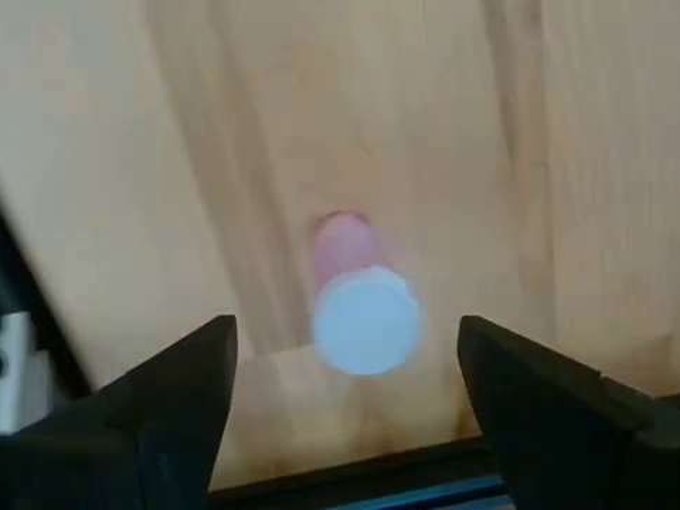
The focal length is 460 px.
closer one? the spot at pixel (568,169) / the spot at pixel (335,451)
A) the spot at pixel (568,169)
B) the spot at pixel (335,451)
A
closer one? the spot at pixel (165,74) / the spot at pixel (131,259)
A) the spot at pixel (131,259)
B) the spot at pixel (165,74)
B
closer one? the spot at pixel (23,172) / the spot at pixel (638,271)
A) the spot at pixel (23,172)
B) the spot at pixel (638,271)
A
Tell me the distance from the camera to the spot at pixel (519,238).
A) 38 cm
B) 18 cm
B
